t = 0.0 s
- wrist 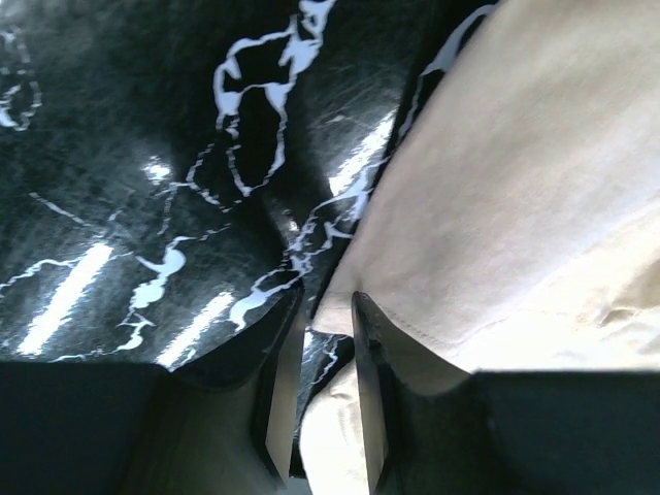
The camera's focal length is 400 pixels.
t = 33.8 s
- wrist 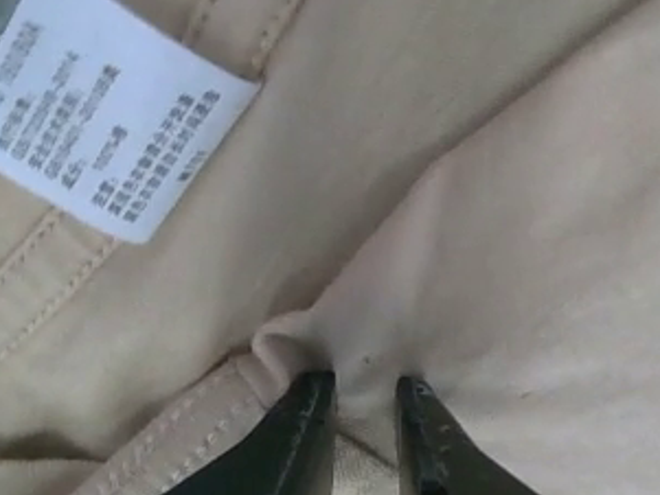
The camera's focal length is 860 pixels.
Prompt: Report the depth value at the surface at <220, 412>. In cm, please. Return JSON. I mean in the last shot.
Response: {"result_cm": 14.7}

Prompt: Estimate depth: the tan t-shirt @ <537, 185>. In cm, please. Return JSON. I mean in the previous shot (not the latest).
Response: {"result_cm": 12.0}

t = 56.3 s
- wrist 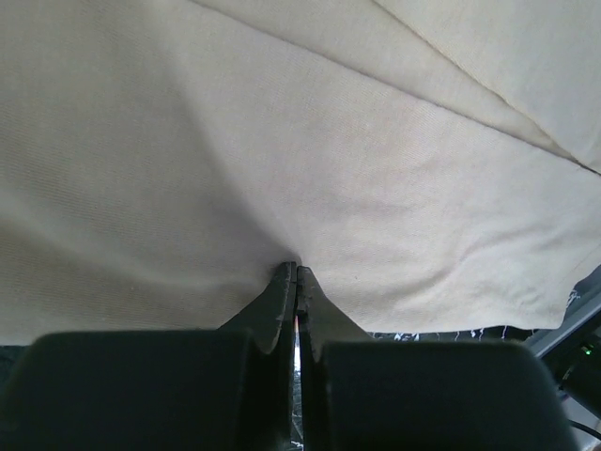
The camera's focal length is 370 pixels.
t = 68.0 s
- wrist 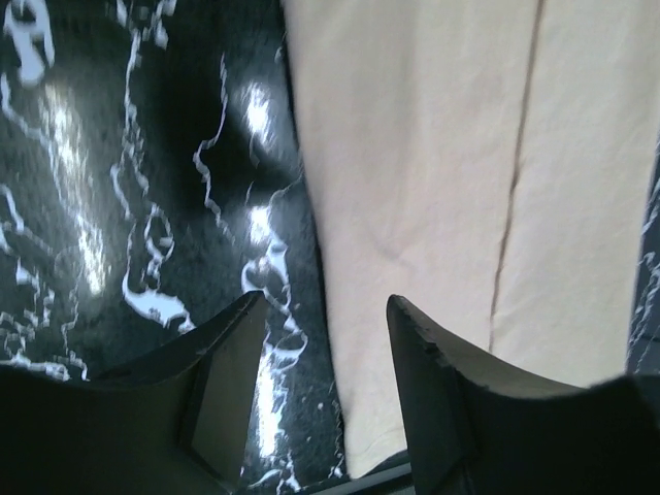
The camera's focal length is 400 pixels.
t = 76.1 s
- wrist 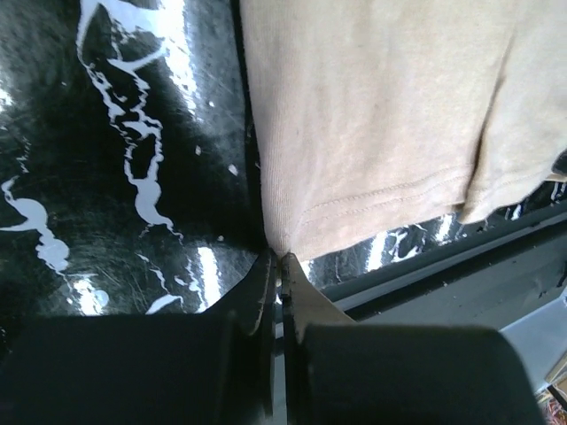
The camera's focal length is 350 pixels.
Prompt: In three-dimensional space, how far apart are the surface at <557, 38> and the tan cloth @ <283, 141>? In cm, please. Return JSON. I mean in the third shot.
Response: {"result_cm": 14.5}

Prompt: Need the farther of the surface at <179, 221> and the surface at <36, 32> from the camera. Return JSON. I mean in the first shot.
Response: {"result": "surface at <179, 221>"}

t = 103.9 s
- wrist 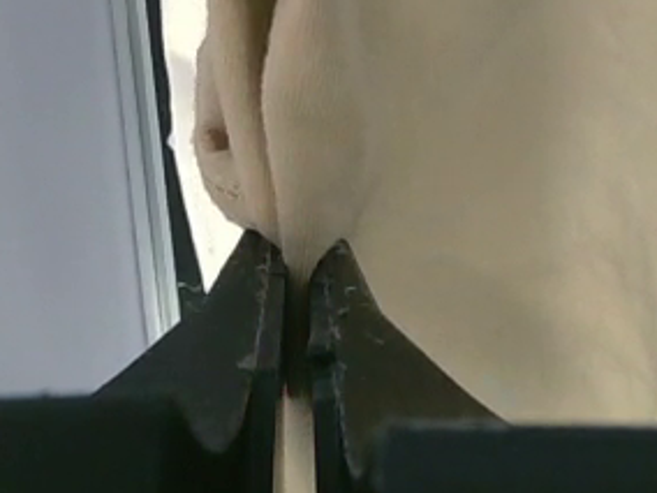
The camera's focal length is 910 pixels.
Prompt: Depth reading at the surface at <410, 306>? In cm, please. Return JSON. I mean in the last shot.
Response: {"result_cm": 17.2}

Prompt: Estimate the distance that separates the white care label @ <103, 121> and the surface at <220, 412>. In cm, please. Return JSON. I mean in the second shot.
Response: {"result_cm": 5.5}

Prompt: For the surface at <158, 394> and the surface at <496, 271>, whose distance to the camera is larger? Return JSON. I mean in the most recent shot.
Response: {"result": "surface at <496, 271>"}

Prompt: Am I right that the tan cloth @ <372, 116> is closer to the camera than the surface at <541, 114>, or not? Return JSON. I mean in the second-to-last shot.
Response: {"result": true}

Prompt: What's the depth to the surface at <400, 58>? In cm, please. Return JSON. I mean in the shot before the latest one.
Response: {"result_cm": 12.8}

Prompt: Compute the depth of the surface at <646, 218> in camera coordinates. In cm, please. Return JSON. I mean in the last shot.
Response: {"result_cm": 22.3}

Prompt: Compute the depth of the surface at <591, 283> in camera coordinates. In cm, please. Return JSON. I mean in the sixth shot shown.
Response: {"result_cm": 21.3}

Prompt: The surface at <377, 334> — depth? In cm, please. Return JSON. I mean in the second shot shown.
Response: {"result_cm": 13.9}

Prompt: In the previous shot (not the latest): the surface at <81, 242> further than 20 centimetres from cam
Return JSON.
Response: {"result": false}

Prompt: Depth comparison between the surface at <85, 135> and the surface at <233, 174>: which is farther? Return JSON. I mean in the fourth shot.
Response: {"result": "surface at <233, 174>"}

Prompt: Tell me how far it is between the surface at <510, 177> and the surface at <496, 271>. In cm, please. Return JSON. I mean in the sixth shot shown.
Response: {"result_cm": 2.0}

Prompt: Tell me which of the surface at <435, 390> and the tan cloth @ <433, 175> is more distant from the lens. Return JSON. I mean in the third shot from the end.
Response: {"result": "tan cloth @ <433, 175>"}

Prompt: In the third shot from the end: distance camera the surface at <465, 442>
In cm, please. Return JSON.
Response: {"result_cm": 6.7}

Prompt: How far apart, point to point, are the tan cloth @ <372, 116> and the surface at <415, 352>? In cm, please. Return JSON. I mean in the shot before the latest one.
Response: {"result_cm": 11.7}

